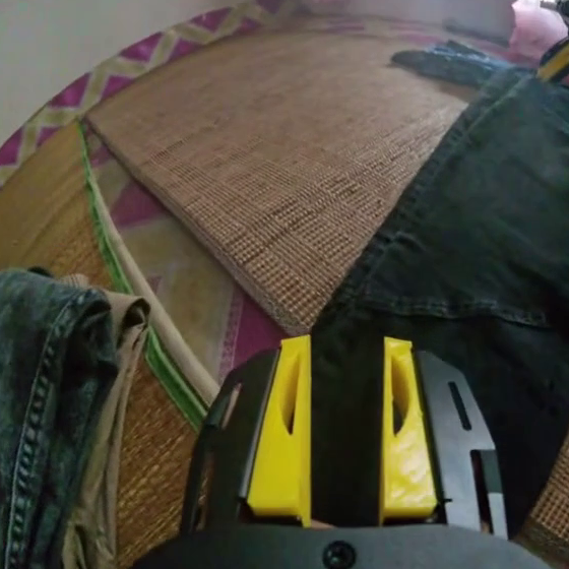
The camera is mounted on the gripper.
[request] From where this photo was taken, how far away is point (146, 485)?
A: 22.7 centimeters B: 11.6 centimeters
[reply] A
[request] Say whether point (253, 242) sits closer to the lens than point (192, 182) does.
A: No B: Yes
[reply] B
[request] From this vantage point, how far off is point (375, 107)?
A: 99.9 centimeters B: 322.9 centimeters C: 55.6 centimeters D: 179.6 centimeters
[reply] C
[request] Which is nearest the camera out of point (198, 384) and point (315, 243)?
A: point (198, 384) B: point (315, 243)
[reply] A
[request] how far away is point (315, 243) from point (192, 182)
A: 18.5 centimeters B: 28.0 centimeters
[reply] B
